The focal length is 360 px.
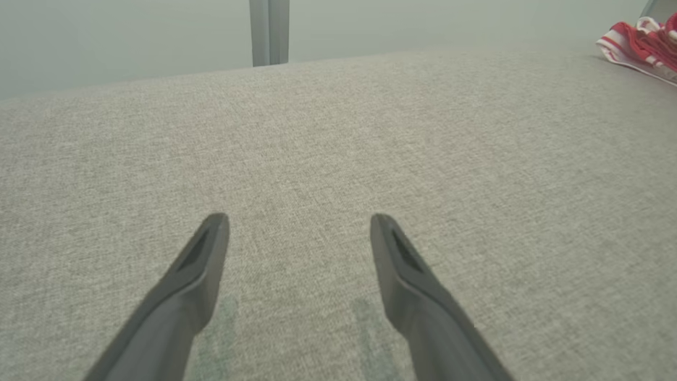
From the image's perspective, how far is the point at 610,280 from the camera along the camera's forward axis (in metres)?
0.146

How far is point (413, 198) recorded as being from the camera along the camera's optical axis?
165 mm

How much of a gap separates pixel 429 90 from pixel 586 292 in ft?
0.539

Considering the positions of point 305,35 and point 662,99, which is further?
point 305,35

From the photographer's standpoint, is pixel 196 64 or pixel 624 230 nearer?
pixel 624 230

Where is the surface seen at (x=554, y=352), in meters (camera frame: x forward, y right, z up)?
(0.119, 0.069, -0.052)

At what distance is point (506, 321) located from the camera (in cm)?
12.4

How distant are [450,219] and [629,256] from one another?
0.074 metres

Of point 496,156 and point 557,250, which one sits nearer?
point 557,250

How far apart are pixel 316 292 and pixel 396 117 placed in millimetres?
135

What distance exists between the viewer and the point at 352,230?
145 millimetres

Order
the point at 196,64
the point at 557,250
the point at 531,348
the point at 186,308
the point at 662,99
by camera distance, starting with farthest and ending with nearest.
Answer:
the point at 196,64, the point at 662,99, the point at 557,250, the point at 531,348, the point at 186,308

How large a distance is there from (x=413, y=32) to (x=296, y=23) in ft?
0.785

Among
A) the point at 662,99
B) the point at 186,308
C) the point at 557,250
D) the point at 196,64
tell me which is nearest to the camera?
the point at 186,308

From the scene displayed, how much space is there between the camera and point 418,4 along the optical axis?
2.221 ft

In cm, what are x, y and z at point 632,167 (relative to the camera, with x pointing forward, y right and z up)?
(21.3, 16.1, 1.2)

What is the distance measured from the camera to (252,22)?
56.6 centimetres

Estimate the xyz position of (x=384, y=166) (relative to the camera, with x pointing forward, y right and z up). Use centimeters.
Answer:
(18.1, 2.2, 1.2)

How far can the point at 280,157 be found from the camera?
0.177m

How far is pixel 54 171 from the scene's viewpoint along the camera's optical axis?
0.150m

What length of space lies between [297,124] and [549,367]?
0.515 feet

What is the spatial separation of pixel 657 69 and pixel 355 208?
0.352 meters

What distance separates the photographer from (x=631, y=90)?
1.017 ft
